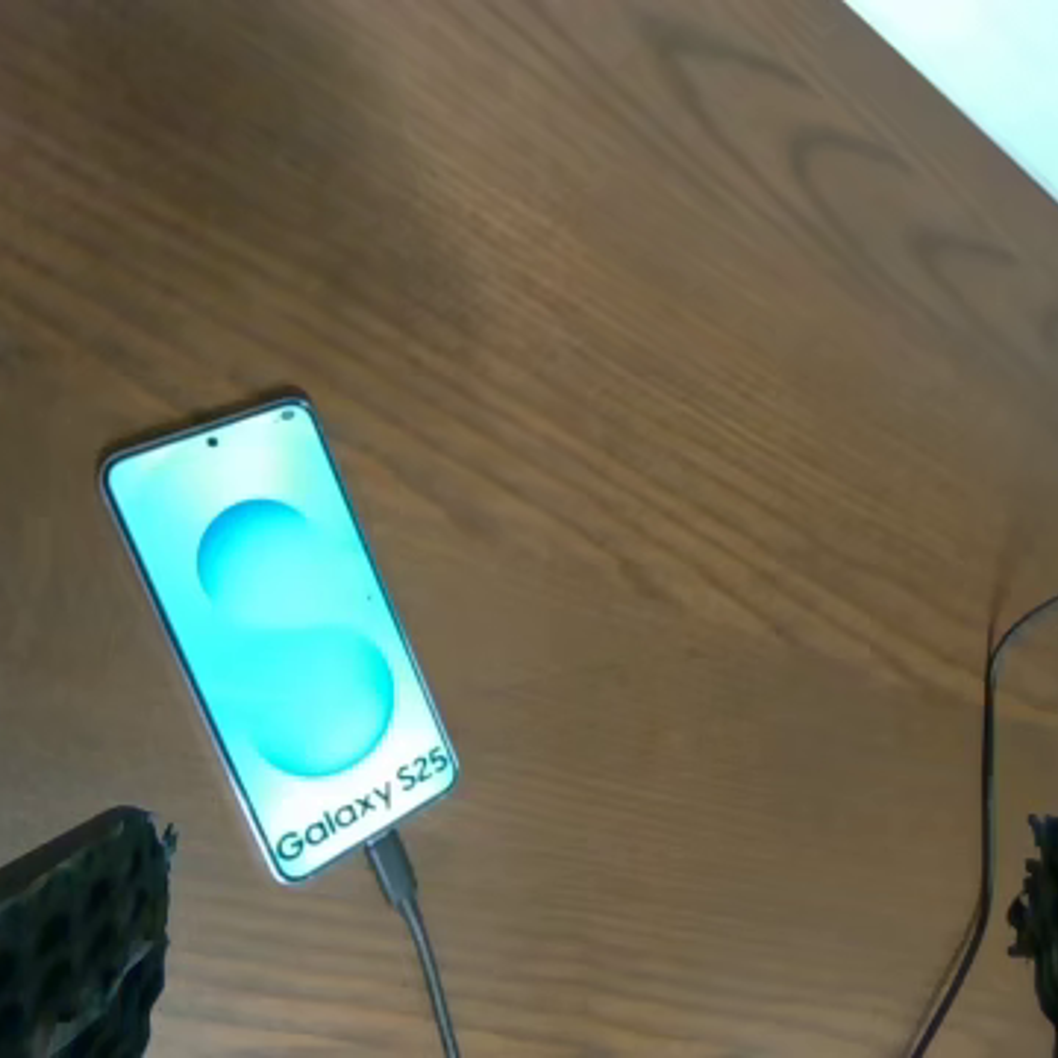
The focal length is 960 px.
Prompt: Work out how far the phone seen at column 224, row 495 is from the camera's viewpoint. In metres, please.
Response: I'd estimate 0.297 m.

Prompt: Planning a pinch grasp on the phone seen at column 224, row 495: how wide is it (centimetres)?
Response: 6.7 cm

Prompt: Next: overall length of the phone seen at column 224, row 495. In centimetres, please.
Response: About 14.3 cm.

